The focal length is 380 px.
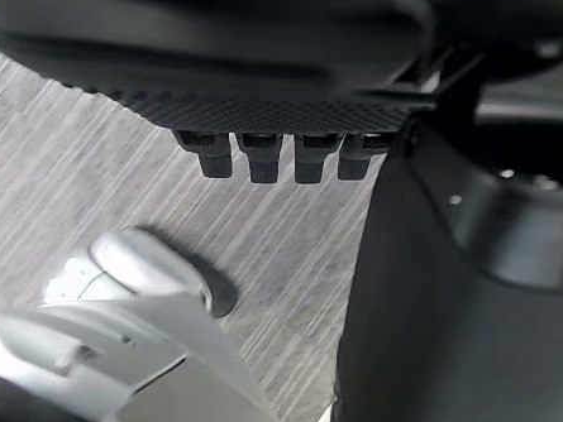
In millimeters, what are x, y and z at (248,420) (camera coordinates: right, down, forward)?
(-8, 50, 89)

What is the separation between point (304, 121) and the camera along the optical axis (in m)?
0.08

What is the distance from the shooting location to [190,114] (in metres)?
0.08

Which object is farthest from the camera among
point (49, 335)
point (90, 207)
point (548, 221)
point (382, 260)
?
point (90, 207)

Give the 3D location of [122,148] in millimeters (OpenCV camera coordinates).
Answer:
(-242, -95, 580)

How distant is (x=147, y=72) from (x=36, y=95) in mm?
640

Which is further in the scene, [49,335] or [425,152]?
[49,335]

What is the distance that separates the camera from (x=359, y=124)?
0.08 metres

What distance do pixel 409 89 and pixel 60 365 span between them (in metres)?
0.09

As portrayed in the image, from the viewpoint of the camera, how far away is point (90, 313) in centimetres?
10.6

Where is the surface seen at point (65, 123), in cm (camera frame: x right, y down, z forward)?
(-32.3, -13.1, 57.4)

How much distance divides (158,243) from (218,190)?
4.77 inches

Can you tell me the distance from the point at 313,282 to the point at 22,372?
21.68 inches

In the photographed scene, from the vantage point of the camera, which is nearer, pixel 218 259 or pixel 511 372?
pixel 511 372

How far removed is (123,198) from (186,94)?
0.56 meters

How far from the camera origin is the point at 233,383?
4.00 inches

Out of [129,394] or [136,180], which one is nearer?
[129,394]

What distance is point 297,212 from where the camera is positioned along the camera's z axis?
1.993 ft

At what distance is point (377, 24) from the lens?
0.05 m

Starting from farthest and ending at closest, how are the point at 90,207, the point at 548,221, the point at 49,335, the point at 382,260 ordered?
1. the point at 90,207
2. the point at 49,335
3. the point at 382,260
4. the point at 548,221

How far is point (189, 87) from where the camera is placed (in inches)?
2.28

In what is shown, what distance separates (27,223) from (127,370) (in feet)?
2.00

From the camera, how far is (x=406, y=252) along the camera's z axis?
5.8 centimetres
